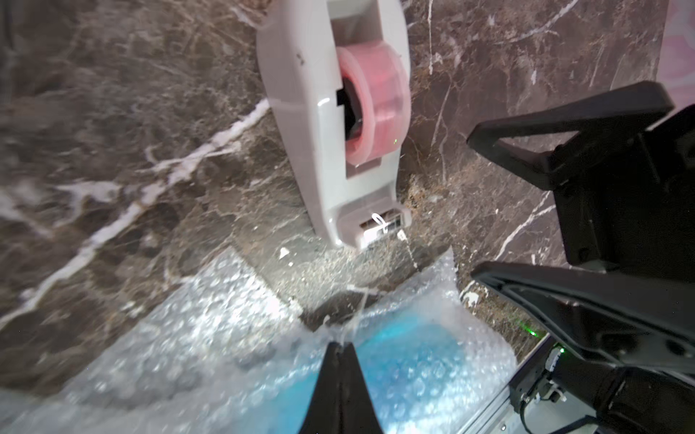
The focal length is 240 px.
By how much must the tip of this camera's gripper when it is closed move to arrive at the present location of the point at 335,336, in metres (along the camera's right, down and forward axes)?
(-0.004, 0.036, 0.092)

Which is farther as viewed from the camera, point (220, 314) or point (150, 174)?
point (220, 314)

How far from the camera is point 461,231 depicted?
9.01 inches

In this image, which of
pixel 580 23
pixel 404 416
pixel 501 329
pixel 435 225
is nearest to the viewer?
pixel 404 416

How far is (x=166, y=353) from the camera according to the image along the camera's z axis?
0.441 feet

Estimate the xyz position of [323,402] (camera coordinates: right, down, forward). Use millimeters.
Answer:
(-4, 46, 65)

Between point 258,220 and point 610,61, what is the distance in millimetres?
421

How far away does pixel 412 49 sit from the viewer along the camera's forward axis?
0.162 metres

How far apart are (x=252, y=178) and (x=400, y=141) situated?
0.081 metres

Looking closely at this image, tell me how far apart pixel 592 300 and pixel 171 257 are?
7.28 inches

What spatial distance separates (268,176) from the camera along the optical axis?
0.455ft

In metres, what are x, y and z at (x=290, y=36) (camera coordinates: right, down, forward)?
(-0.017, -0.060, 0.087)

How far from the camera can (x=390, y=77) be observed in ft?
0.312

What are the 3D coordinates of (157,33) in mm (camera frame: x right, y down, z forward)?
(-79, -74, 105)

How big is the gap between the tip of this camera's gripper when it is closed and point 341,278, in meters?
0.083

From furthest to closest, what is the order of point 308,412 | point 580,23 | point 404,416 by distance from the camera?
point 580,23
point 404,416
point 308,412

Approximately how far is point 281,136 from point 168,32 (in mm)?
62

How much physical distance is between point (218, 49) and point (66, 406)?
0.592ft

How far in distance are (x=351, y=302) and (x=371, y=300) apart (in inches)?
0.76

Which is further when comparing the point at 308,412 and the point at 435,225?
the point at 435,225

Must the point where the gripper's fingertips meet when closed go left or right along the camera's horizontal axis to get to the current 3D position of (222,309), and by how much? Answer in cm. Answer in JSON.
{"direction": "left", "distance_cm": 6.9}

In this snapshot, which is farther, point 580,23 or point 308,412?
point 580,23

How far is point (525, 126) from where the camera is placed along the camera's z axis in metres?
0.126

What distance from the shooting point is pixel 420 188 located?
0.634 ft

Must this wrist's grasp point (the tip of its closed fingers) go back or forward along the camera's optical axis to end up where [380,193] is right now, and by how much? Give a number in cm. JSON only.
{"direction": "forward", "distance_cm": 4.6}

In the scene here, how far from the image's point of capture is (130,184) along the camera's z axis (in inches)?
4.43

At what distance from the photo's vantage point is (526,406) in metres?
0.388
